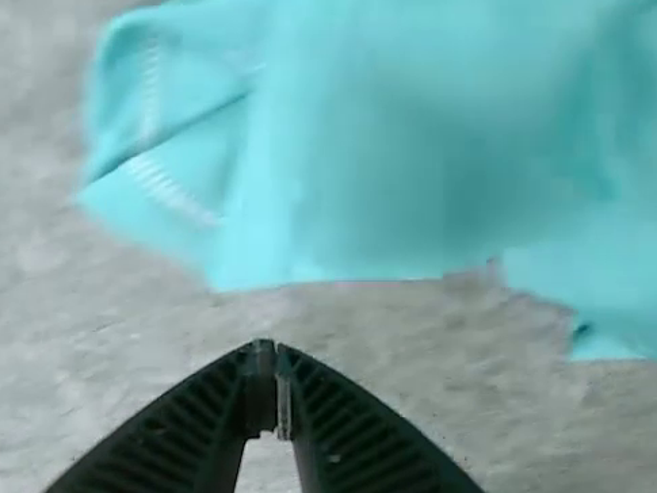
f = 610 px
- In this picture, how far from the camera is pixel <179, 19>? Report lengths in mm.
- roughly 133 millimetres
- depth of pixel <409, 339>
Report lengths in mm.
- roughly 197 millimetres
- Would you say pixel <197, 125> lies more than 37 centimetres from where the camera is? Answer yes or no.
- no
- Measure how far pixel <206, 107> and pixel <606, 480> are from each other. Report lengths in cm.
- roughly 21.4 centimetres
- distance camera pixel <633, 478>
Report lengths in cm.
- roughly 25.2 centimetres
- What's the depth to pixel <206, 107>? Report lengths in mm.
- roughly 146 millimetres
